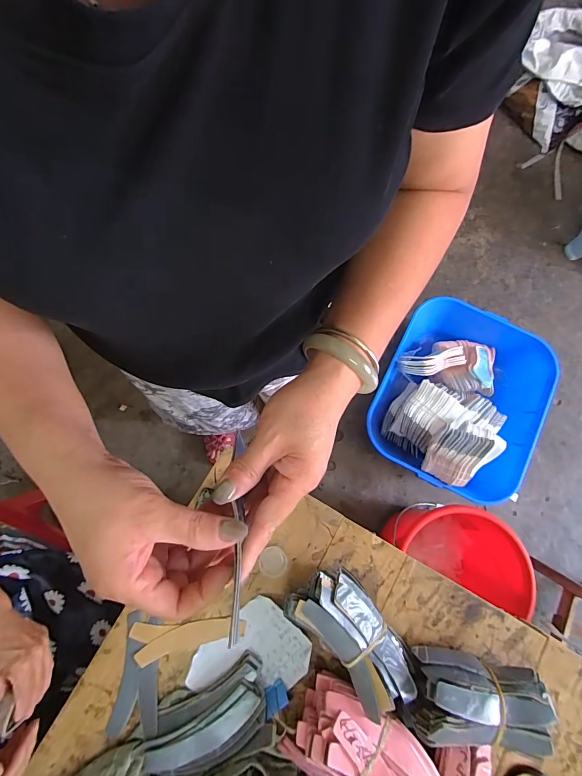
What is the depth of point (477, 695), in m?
0.474
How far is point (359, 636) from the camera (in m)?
0.497
